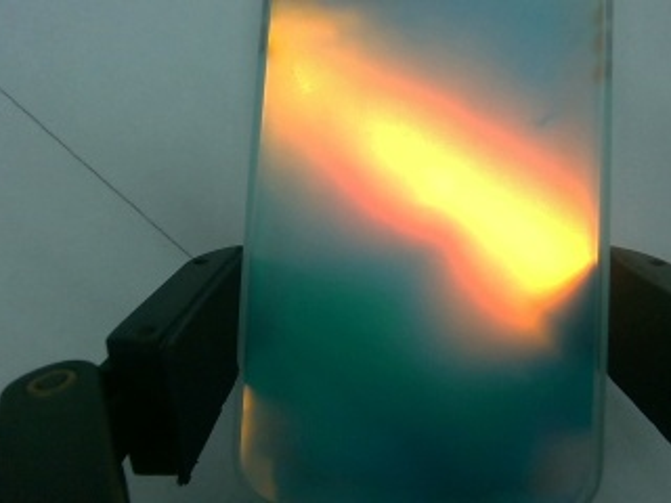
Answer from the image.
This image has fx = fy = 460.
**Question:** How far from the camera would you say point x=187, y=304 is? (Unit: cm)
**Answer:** 7.1

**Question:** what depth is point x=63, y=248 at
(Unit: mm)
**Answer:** 115

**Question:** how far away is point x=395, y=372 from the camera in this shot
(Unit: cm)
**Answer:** 8.1

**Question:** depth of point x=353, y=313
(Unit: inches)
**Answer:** 3.3

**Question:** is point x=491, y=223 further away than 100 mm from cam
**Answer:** no

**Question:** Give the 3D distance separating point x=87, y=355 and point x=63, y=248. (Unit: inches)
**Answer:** 1.0

